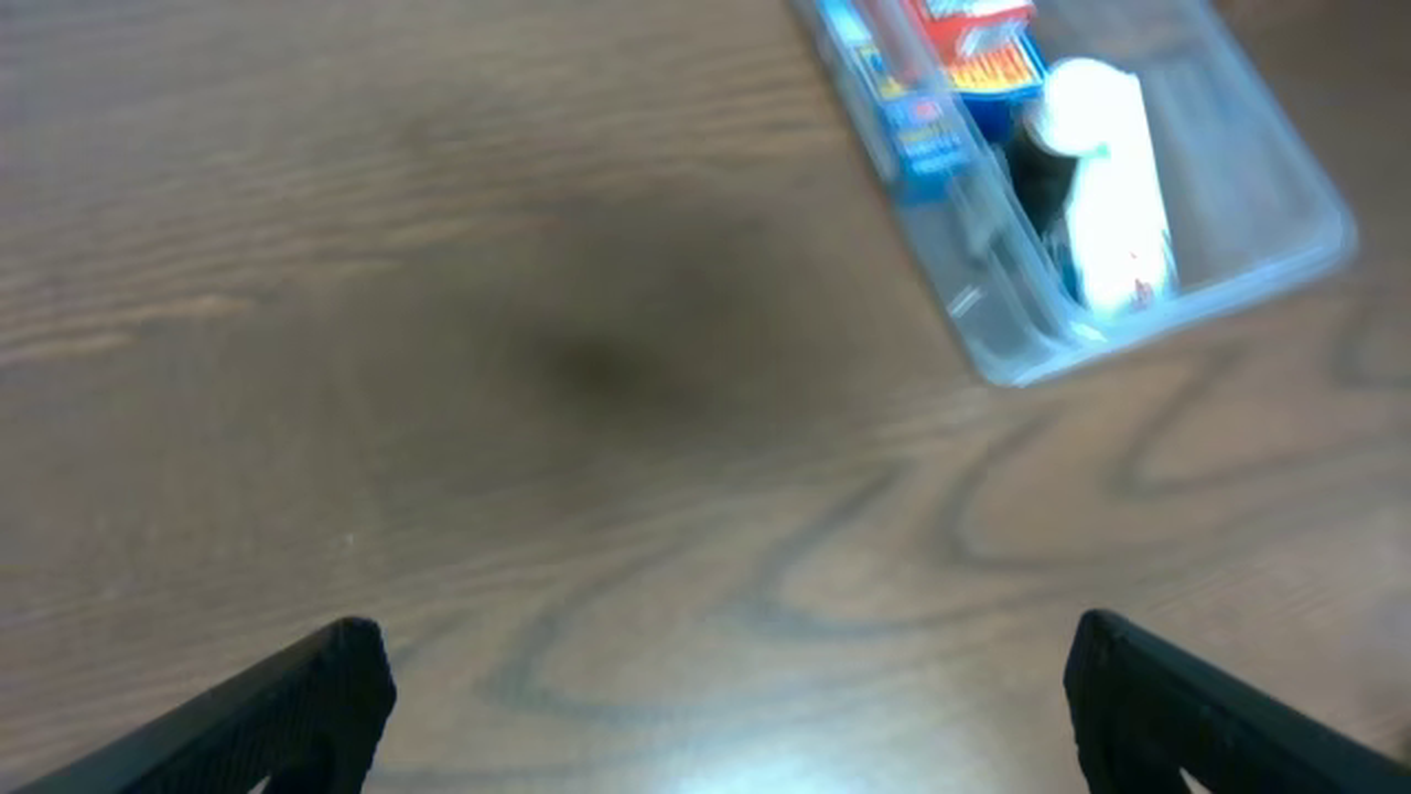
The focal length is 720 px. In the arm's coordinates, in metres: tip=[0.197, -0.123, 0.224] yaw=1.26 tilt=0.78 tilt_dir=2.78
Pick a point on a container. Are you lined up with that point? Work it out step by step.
Container: at (1257, 210)
Where the gripper would land if lowered vertically: (680, 639)
Gap right in the picture ≈ 0.254 m
Gap up in the picture ≈ 0.184 m
Picture right, in the arm's axes = (cos(yaw), sin(yaw)) = (cos(1.26), sin(1.26)) = (0.306, 0.952)
Picture up, in the arm's axes = (-sin(yaw), cos(yaw)) = (-0.952, 0.306)
Move = gap right × picture right + gap up × picture up = 0.254 × (0.306, 0.952) + 0.184 × (-0.952, 0.306) = (-0.097, 0.298) m
Target = tip + move = (0.197, -0.123) + (-0.097, 0.298) = (0.100, 0.175) m
Distance to move = √((-0.097)² + 0.298²) = 0.313 m
Lined up (within 0.02 m)? 0.313 ≥ 0.02, so no
